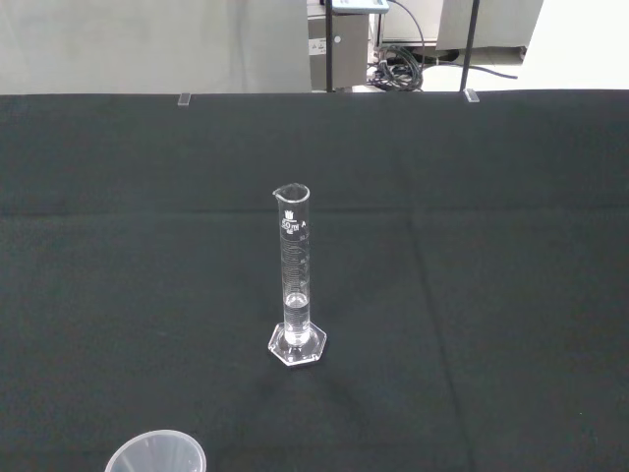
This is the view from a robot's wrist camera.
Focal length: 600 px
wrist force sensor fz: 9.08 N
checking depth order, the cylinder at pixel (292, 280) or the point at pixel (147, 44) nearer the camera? The cylinder sits closer.
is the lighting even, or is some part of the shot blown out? top right is blown out
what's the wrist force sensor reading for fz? the wrist force sensor reads 9.08 N for fz.
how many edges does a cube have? 12 edges
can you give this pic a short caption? glassware on a black cloth
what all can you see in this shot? there's a clear measuring cylinder with some liquid in it, the rim of a translucent plastic cup, a black cloth, and some cables and equipment in the background.
